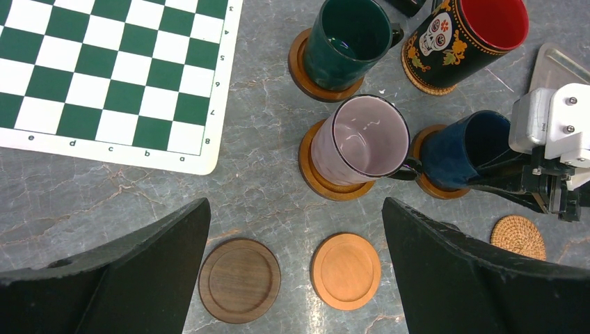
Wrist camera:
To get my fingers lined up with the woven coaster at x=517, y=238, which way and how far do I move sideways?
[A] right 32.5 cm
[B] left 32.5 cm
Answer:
A
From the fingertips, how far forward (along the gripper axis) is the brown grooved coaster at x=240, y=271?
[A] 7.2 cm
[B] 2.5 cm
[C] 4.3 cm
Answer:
C
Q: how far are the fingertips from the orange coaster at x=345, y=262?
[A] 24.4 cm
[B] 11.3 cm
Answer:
A
